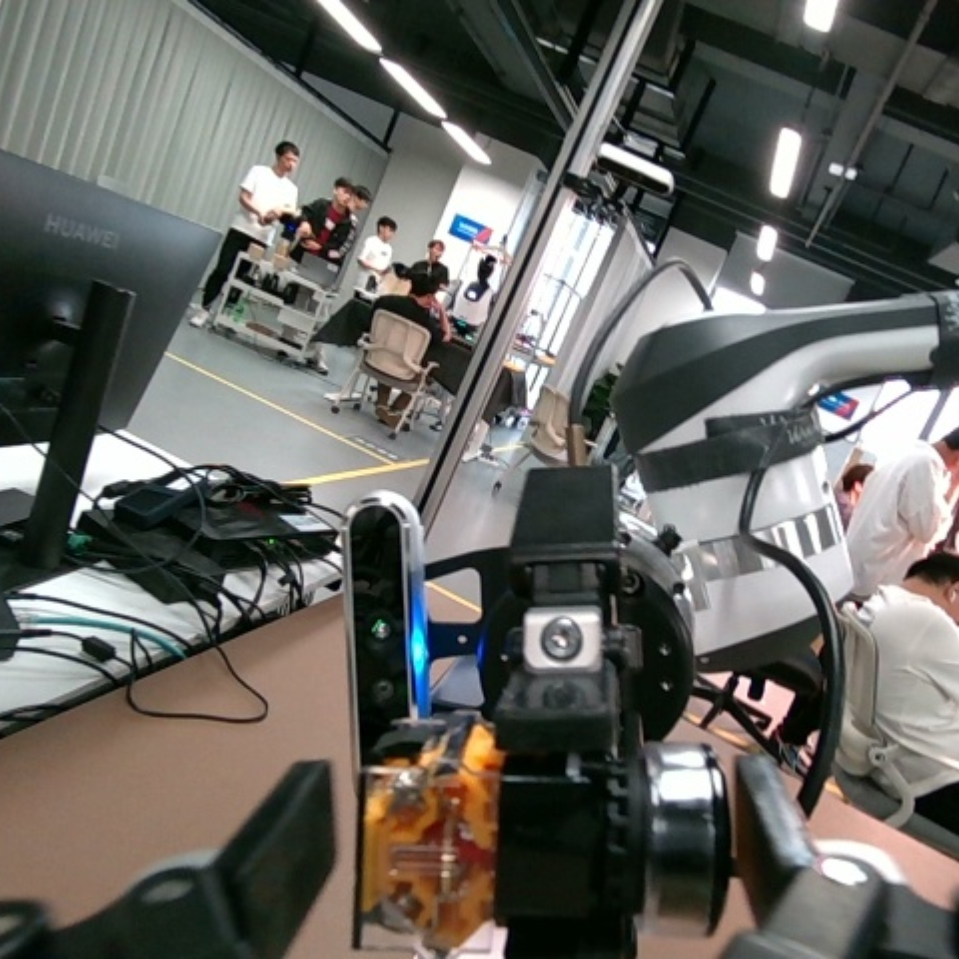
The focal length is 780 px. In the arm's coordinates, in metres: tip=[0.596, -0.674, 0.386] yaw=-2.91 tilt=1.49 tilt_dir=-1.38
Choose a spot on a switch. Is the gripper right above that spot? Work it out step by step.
Switch: at (426, 838)
Where the gripper would land: (537, 781)
Offset right in the image ≈ -0.017 m
Offset up in the image ≈ -0.017 m
Image right, in the arm's axes = (cos(yaw), sin(yaw)) = (cos(-2.91), sin(-2.91)) = (-0.973, -0.230)
Image up, in the arm's axes = (-sin(yaw), cos(yaw)) = (0.230, -0.973)
Move = offset right × image right + offset up × image up = -0.017 × (-0.973, -0.230) + (-0.017) × (0.230, -0.973) = (0.013, 0.020) m
New position = tip + move = (0.596, -0.674) + (0.013, 0.020) = (0.609, -0.654) m
Distance to move = √(0.013² + 0.020²) = 0.024 m
Lined up (within 0.02 m)? 0.024 ≥ 0.02, so no
